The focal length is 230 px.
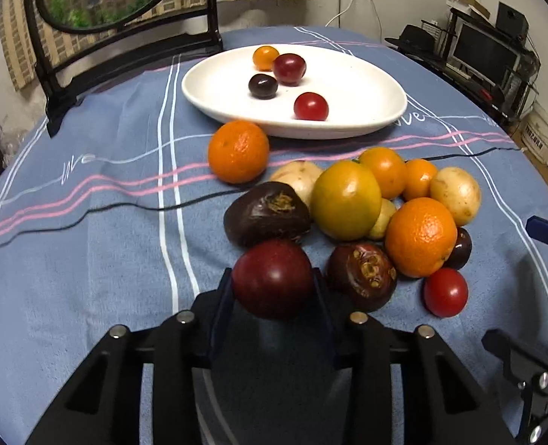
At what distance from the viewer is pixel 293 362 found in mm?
101

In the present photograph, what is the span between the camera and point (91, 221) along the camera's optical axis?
0.14 m

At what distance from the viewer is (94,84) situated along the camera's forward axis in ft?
0.91

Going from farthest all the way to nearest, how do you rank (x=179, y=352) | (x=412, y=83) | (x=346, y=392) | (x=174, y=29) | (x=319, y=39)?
1. (x=174, y=29)
2. (x=319, y=39)
3. (x=412, y=83)
4. (x=346, y=392)
5. (x=179, y=352)

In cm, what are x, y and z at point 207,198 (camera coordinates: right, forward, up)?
(-4.7, 15.7, 1.7)

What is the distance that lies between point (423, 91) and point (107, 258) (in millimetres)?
433

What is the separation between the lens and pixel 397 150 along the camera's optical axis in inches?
7.15

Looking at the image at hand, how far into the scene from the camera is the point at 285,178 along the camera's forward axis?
0.14 m

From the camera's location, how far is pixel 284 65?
0.731 ft

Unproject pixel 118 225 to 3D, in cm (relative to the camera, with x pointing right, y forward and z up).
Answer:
(-10.9, 13.6, -0.3)

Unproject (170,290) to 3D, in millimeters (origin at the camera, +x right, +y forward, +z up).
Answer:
(-60, 121, -40)

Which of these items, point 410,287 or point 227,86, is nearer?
point 410,287

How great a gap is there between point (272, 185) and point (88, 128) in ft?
0.97

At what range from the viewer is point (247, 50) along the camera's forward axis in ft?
0.90

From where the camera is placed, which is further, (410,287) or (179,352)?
(410,287)

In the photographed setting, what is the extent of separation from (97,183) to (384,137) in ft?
0.86

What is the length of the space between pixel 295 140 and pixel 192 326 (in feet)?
0.54

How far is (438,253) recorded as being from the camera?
0.10 metres

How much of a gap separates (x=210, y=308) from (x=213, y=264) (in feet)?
0.16

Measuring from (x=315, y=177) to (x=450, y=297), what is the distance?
0.11 metres

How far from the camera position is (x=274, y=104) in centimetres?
21.9

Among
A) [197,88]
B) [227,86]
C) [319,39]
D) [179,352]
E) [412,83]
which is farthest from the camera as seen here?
[319,39]

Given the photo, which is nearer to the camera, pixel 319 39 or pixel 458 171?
pixel 458 171
